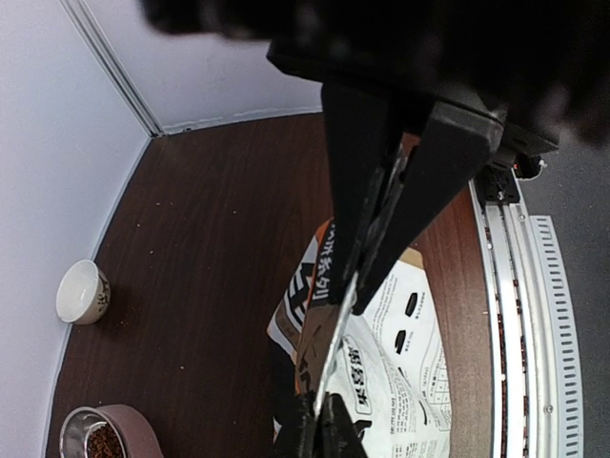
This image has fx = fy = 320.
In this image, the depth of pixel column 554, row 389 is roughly 0.29 m.
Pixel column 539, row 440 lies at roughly 0.27 m from the camera.
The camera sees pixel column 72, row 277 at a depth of 0.47 m.
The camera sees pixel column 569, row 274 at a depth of 0.36 m.
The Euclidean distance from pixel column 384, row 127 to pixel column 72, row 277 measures 0.61 m.
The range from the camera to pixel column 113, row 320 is 0.47 m.
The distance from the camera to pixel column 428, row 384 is 0.22 m.
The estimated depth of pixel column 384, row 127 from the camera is 0.08 m.
